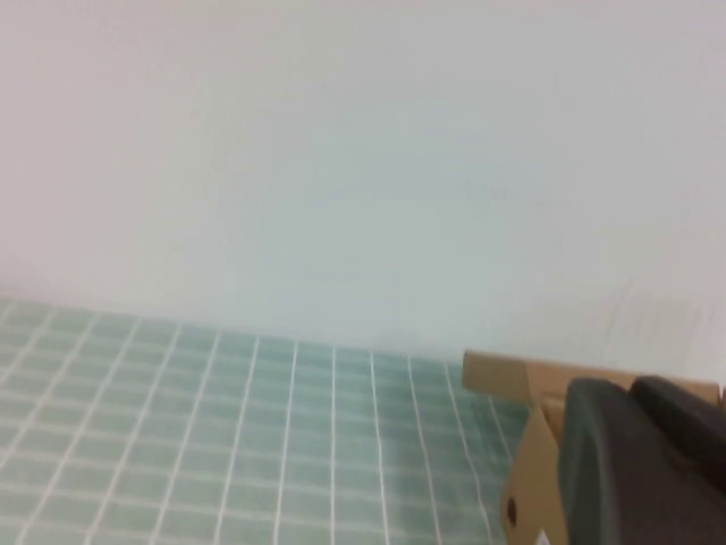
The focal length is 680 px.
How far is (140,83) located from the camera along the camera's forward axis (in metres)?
0.687

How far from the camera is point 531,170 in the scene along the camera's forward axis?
728 mm

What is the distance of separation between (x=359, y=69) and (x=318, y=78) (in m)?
0.041

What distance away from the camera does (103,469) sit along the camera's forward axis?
0.591 metres

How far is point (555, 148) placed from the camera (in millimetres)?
717

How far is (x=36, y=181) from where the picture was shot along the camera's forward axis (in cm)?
74.2

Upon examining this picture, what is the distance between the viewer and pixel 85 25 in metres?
0.661

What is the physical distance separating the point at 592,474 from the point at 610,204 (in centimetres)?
70.6

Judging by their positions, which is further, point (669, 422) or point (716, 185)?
point (716, 185)

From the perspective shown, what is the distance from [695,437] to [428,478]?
58.1 centimetres

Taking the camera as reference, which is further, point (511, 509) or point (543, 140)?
point (543, 140)

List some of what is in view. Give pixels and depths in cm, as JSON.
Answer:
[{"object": "shoe box", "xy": [505, 380], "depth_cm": 63.1}]

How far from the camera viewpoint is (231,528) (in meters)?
0.556

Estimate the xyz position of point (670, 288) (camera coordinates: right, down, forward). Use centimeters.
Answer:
(36.1, 0.7, 79.9)

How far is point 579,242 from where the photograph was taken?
30.31 inches

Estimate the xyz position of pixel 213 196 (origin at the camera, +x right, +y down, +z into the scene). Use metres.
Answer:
(-0.157, -0.093, 0.745)

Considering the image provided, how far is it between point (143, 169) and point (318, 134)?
191mm

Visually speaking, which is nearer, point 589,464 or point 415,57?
point 589,464
